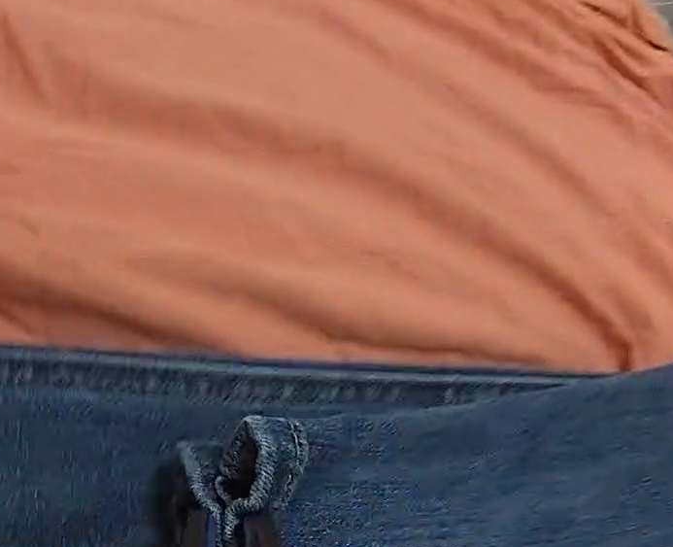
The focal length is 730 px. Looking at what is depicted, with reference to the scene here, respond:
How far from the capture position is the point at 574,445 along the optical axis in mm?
231

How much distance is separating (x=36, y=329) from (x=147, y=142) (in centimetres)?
10.7

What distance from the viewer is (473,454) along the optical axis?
0.684ft

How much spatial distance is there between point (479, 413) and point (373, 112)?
0.656ft

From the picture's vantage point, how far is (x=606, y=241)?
38.3 cm

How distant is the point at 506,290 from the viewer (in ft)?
1.004

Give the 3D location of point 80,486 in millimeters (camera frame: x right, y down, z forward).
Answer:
(-59, 49, 154)

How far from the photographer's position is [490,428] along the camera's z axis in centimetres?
21.8

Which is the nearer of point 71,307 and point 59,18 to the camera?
point 71,307

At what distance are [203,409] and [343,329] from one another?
75 millimetres

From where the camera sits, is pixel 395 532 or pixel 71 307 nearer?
pixel 395 532

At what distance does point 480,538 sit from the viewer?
0.185 m

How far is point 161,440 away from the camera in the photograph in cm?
17.2

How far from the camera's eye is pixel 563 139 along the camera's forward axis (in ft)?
1.497

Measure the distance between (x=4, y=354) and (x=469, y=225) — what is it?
0.223 m

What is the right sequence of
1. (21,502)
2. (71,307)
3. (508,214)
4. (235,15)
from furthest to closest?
(235,15)
(508,214)
(71,307)
(21,502)

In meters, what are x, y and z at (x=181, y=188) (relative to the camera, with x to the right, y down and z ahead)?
(-0.056, -0.032, 0.261)

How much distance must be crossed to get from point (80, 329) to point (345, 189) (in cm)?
14.2

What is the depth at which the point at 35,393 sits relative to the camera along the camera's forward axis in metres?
0.166

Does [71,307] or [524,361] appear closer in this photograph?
[71,307]

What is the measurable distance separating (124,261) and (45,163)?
0.053m

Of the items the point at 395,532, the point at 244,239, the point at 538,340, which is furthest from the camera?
the point at 538,340

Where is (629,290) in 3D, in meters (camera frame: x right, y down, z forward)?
(0.153, 0.005, 0.355)
